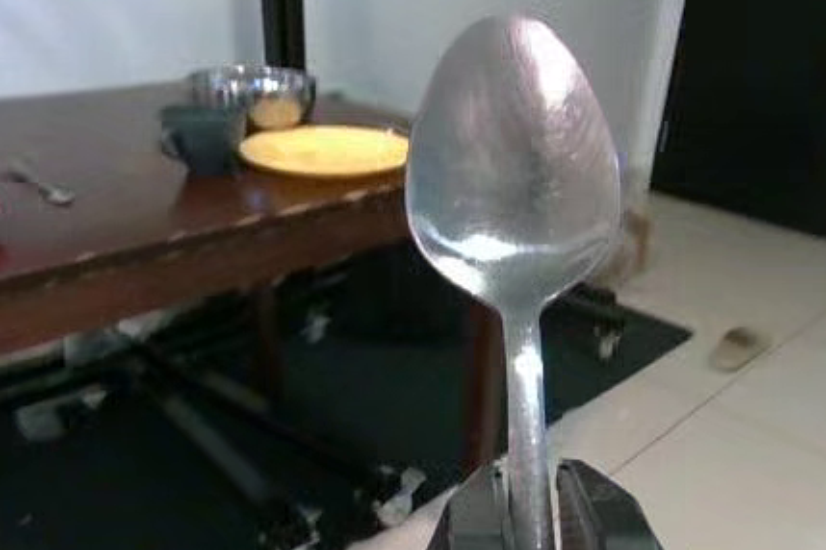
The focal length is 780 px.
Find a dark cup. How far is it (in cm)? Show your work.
Position in the image: (201, 137)
Endpoints: (162, 140), (239, 140)
Size in the image = 239 - 162 = 77 px
Real size: about 7.8 cm
Distance = focal length * real size / size in the image = 780 * 7.8 / 77 = 79.0 cm
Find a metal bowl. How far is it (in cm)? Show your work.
Position in the image: (274, 95)
Endpoints: (191, 97), (312, 97)
Size in the image = 312 - 191 = 121 px
Real size: about 14.5 cm
Distance = focal length * real size / size in the image = 780 * 14.5 / 121 = 93.5 cm
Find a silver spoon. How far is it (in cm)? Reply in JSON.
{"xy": [18, 172], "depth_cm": 78.9}
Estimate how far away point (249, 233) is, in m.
0.71
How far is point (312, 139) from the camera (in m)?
0.92
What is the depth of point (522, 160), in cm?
12.7
